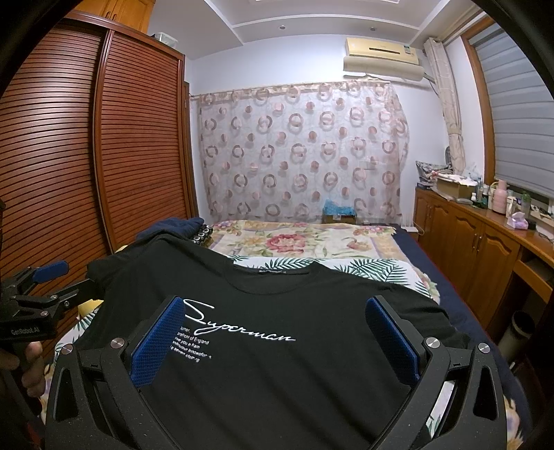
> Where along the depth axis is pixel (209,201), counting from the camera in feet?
The depth is 7.8 ft.
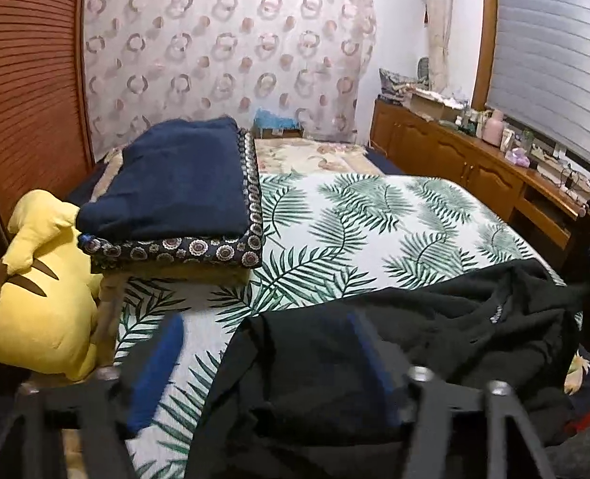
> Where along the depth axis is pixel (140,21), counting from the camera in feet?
The depth is 4.3 ft.
